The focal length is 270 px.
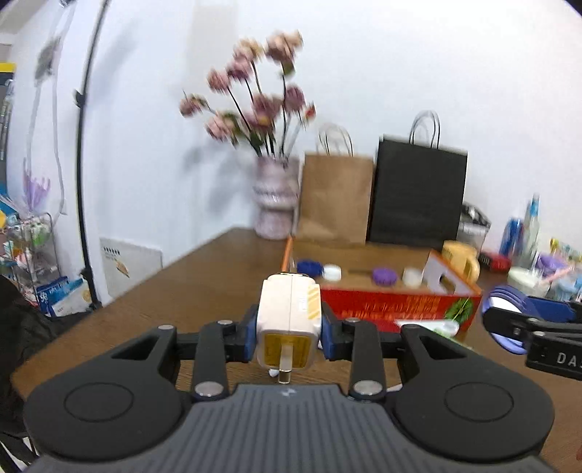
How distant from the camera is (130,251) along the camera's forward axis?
1.073m

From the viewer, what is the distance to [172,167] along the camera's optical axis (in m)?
0.924

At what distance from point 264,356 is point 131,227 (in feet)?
3.767

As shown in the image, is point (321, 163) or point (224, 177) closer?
point (321, 163)

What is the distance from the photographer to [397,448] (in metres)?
0.038

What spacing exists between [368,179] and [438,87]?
1.294 feet

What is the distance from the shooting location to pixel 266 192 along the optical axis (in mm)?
740

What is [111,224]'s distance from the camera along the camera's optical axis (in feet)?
3.519

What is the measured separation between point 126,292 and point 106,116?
39.48 inches

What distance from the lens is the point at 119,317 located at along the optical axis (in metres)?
0.344

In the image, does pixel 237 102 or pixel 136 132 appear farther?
pixel 136 132

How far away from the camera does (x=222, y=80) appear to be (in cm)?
60.9

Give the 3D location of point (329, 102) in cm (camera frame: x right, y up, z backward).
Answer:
(12.1, 42.8, -74.5)

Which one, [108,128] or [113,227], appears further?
[113,227]

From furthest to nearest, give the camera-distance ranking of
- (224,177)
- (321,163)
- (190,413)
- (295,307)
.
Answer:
(224,177) > (321,163) > (295,307) > (190,413)

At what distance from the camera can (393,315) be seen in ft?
1.199

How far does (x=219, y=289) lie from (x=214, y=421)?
440mm

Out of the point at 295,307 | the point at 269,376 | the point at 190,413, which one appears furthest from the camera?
the point at 269,376

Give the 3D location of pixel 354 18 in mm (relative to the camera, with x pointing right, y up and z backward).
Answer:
(208, 726, -638)

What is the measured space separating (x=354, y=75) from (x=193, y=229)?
0.773m

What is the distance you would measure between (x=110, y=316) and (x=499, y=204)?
1.062 m

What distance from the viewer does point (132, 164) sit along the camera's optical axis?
95.9 centimetres

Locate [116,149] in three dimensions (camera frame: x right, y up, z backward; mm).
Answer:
(-760, 407, -960)
